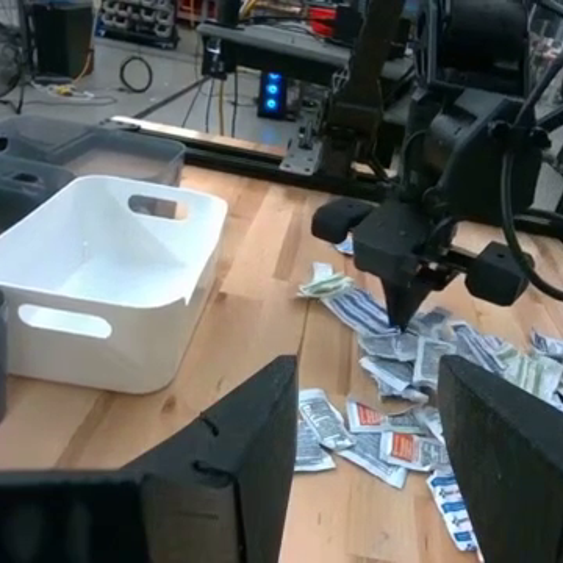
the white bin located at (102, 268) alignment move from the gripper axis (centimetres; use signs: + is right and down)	(-20, 8)
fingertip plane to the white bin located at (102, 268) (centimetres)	32
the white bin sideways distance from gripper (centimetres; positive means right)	-20
